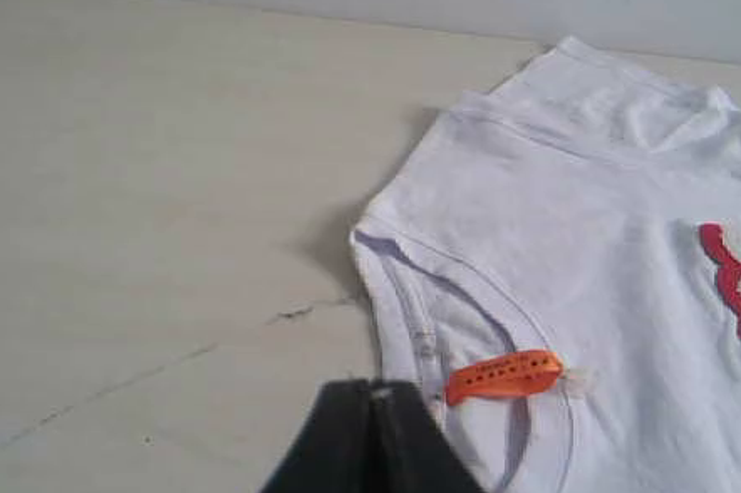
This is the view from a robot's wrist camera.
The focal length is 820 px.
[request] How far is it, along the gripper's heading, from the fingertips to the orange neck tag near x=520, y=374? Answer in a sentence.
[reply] The along-axis distance from the fingertips to the orange neck tag near x=520, y=374 works out to 19.6 centimeters.
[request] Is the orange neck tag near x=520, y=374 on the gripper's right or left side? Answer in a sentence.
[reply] The orange neck tag near x=520, y=374 is positioned to the gripper's right.
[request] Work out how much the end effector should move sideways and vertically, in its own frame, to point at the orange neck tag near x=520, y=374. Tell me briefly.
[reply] Shift 6.2 centimeters right and 10.7 centimeters down.
